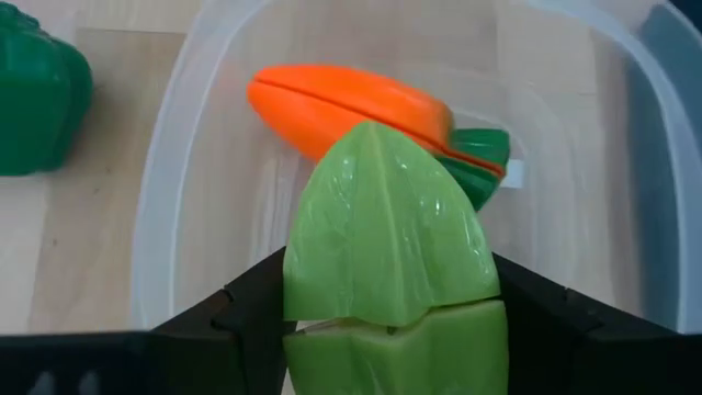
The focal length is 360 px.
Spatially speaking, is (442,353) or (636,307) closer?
(442,353)

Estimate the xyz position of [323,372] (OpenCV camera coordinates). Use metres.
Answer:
(-0.006, 0.036, 0.075)

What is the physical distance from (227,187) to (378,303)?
0.09 m

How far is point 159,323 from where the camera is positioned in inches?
5.14

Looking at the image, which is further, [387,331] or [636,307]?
[636,307]

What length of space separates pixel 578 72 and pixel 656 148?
0.04m

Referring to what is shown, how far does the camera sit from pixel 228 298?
0.07 meters

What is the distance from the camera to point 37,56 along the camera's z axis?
11.1 centimetres

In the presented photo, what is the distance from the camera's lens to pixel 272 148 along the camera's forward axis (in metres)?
0.14

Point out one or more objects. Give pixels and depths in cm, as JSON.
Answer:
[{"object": "orange carrot", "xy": [351, 104], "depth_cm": 11.3}]

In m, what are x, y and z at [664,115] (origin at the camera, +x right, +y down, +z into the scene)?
(0.129, -0.035, 0.146)

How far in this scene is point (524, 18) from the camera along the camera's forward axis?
0.15 m

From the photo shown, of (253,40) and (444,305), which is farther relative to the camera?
(253,40)

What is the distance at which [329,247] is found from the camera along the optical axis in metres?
0.08

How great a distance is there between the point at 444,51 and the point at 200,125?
4.17 inches

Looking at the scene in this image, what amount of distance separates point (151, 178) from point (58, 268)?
0.154 feet

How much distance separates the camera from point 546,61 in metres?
0.15

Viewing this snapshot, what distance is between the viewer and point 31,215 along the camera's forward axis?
134 mm
